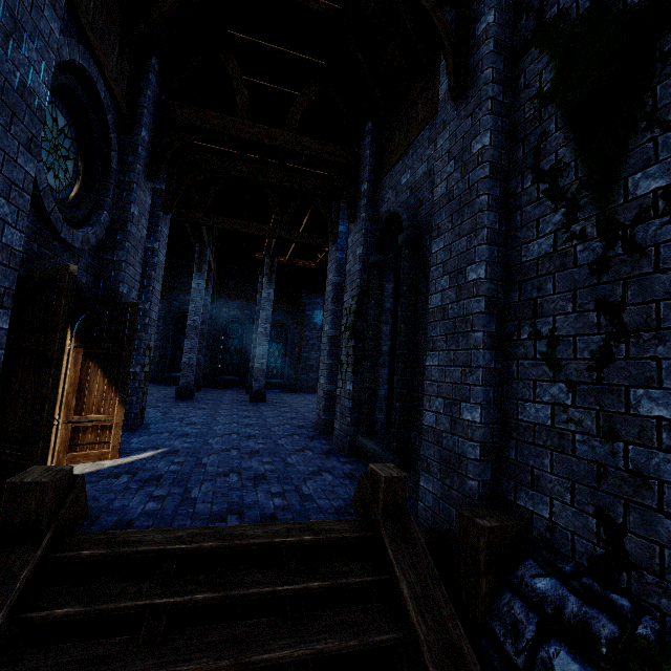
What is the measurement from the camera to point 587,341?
8.72ft

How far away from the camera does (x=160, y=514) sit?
3787mm

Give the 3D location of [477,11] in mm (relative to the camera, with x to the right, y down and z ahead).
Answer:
(1714, -3914, 4047)

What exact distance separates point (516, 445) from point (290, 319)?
21051 mm

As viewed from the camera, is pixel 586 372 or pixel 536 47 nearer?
pixel 586 372

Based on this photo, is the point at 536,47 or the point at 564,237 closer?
the point at 564,237

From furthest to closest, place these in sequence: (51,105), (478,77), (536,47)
1. (51,105)
2. (478,77)
3. (536,47)

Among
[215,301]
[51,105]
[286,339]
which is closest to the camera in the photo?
[51,105]

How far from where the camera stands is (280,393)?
2056 centimetres

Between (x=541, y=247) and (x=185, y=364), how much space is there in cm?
1411

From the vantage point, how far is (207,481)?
4.89 m

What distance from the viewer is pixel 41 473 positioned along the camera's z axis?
8.59 feet

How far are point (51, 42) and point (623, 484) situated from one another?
6301 mm

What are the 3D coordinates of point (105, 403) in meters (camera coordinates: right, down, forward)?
(-3.78, 1.11, 5.51)

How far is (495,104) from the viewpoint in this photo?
3.72 metres

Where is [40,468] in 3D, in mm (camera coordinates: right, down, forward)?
(-2400, 1079, 2729)

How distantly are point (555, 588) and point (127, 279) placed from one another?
7.21m

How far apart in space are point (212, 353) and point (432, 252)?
785 inches

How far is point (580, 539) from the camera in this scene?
2.56 m

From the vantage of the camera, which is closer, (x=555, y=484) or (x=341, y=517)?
(x=555, y=484)

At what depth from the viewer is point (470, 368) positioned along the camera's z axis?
11.6ft

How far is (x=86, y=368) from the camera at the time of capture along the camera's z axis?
210 inches

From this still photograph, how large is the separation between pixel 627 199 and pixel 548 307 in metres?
0.96
